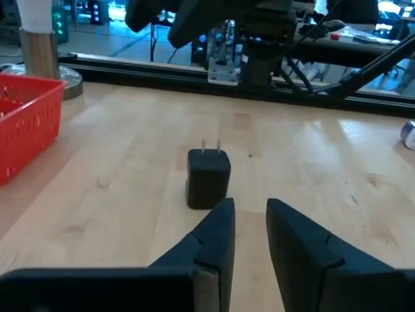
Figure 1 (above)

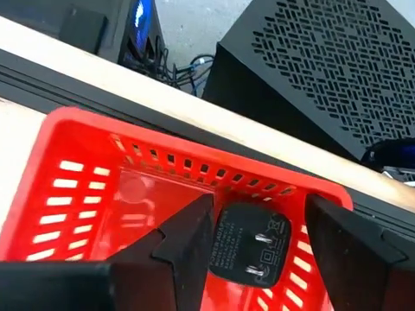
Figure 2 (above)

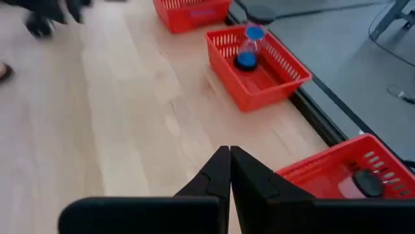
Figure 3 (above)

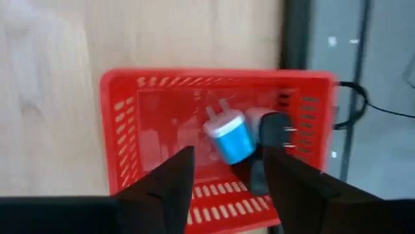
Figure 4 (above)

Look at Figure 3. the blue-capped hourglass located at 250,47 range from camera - 0.356 m
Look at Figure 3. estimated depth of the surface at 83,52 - 0.372 m
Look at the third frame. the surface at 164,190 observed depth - 0.242 m
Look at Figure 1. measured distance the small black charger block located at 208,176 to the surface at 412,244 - 0.169 m
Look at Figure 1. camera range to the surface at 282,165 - 0.295 m
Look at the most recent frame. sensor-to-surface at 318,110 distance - 0.153 m
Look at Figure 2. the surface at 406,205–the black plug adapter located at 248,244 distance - 0.102 m
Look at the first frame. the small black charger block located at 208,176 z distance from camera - 0.206 m
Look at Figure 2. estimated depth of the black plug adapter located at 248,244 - 0.115 m
